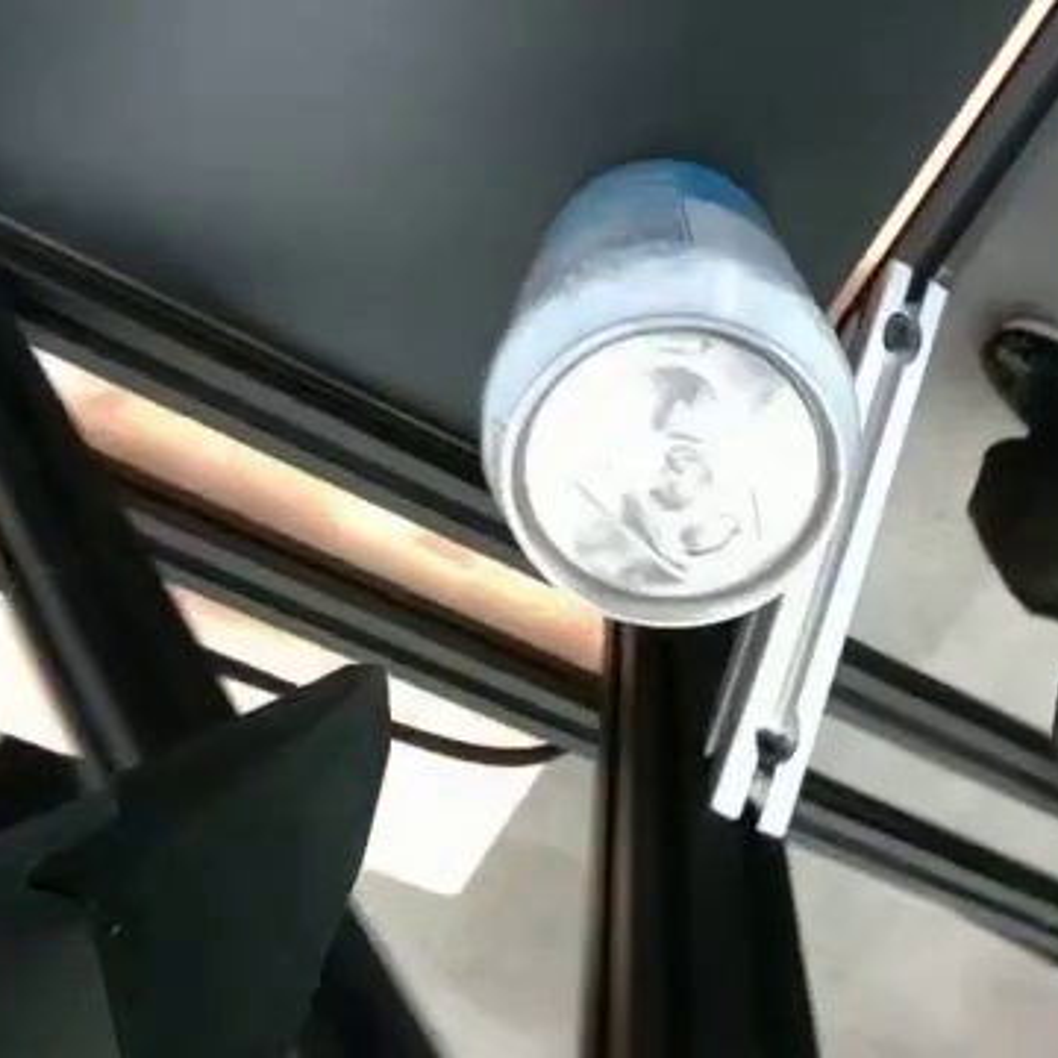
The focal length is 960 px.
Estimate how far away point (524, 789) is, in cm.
31.6
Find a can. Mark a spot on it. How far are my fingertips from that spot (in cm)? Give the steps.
Where the fingertips would meet: at (723, 704), depth ≈ 11.0 cm
Can: at (668, 392), depth ≈ 13.2 cm
Ahead = object depth - fingertip depth = 13.2 - 11.0 = 2.2 cm
Right of the fingertips ≈ -0.5 cm
Down from the fingertips ≈ -3.9 cm
Straight-line distance = √(ahead² + right² + down²) = √(2.2² + (-0.5)² + (-3.9)²) = 4.5 cm
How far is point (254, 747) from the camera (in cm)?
7.8
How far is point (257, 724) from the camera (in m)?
0.083
